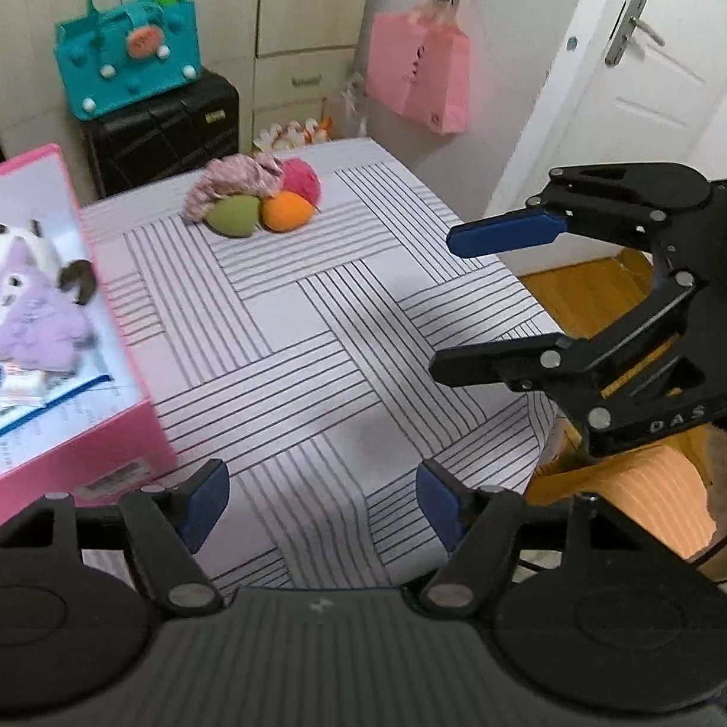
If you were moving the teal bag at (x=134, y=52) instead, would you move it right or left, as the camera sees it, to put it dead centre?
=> right
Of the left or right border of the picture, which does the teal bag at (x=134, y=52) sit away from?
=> right
